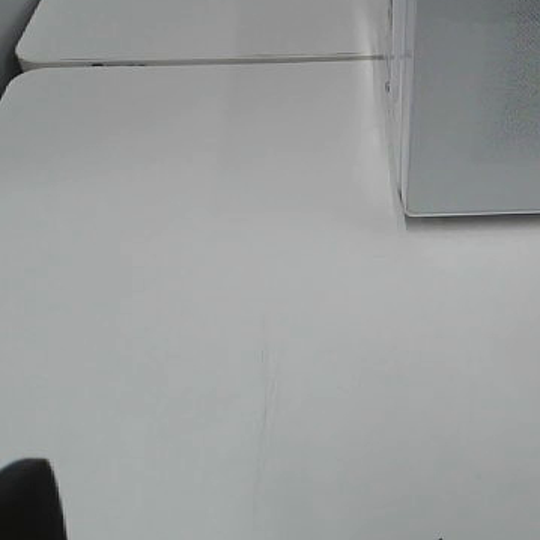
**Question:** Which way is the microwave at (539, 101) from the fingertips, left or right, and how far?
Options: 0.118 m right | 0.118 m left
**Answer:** 0.118 m right

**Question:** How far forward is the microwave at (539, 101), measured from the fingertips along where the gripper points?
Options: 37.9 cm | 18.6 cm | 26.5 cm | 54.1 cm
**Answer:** 37.9 cm

